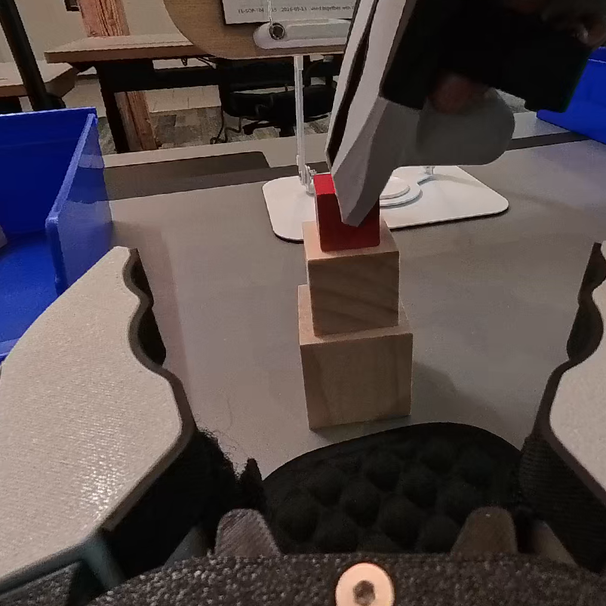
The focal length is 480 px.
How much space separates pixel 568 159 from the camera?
1.754 feet

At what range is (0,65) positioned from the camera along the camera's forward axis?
200.0 cm

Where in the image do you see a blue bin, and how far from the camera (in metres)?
(66, 233), 0.238 metres

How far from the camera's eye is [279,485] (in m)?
0.195

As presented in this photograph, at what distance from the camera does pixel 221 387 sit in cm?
27.2

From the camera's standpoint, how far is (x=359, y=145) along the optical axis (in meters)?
0.157

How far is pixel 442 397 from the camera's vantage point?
24.4 centimetres

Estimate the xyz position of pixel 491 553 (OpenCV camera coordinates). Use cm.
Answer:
(2.3, 2.9, 5.7)

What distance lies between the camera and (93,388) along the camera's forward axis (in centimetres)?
8.7

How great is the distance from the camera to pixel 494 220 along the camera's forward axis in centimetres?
41.0
